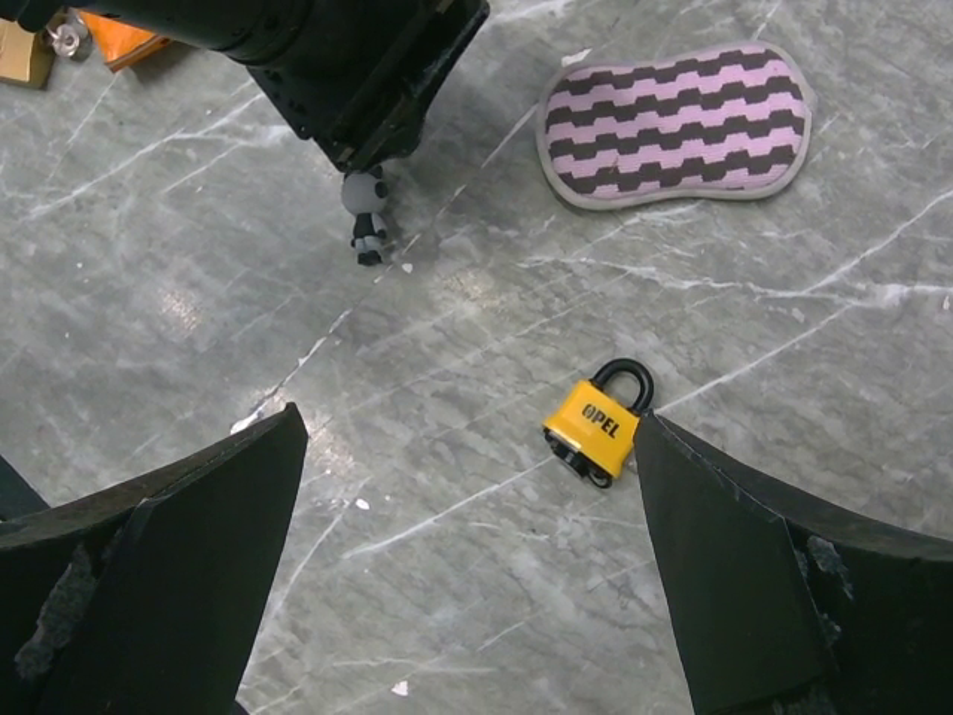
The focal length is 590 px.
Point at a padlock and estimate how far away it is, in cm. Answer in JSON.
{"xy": [590, 432], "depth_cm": 31.2}
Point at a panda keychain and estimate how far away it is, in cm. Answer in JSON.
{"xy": [365, 189], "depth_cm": 33.2}
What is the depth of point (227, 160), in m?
0.365
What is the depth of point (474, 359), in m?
0.346
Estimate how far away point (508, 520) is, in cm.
33.8
